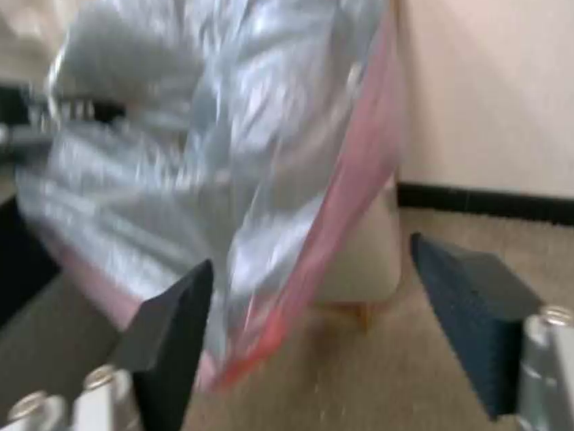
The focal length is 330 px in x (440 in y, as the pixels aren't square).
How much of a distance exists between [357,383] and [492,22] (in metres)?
0.564

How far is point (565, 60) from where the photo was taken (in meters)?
0.590

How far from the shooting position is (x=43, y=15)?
0.432 metres

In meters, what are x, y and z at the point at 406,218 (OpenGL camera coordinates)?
(0.302, -0.006, -0.834)

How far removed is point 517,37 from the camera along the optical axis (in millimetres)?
604

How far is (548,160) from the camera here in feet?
2.219

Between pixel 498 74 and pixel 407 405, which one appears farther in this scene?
pixel 498 74

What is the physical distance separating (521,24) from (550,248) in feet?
1.167

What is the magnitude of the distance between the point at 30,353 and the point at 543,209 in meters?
1.002

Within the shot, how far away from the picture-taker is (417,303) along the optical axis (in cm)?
67.3

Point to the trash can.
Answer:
[366, 253]

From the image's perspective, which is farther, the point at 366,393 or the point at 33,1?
the point at 366,393

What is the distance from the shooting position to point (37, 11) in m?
0.425

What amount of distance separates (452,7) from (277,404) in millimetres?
649

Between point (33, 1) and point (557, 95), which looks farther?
point (557, 95)

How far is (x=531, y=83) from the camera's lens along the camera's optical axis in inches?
24.72

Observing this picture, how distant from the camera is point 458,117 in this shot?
71.6cm

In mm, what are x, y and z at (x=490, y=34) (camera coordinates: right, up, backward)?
(389, 260, -622)
